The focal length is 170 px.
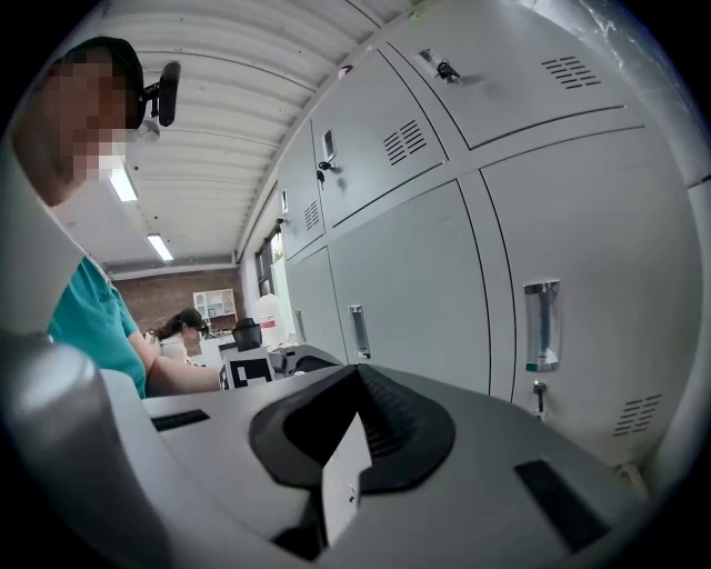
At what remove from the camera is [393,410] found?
6.9cm

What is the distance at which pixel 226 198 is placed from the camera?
1.949 metres

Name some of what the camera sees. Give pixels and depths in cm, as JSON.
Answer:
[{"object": "door", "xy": [417, 289], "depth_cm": 24.0}]

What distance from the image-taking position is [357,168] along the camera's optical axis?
296 millimetres

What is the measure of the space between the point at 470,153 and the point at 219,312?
496.7 centimetres

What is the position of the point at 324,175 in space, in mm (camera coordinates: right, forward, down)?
(-81, 372, -267)

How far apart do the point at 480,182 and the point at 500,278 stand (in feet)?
0.385

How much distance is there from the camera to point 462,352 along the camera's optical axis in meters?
0.196

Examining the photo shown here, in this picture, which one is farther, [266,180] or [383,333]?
[266,180]

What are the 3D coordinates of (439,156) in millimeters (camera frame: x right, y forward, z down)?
(114, 187, -176)

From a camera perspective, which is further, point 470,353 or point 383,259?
point 383,259

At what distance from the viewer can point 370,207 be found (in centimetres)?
28.6

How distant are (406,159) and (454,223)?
132mm

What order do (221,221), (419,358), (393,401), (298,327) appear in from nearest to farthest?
(393,401)
(419,358)
(298,327)
(221,221)

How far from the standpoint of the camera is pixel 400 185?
23.8 centimetres

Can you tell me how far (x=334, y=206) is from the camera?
1.162 ft

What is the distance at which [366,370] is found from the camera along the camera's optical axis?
99 mm

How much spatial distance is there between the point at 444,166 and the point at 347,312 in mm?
316
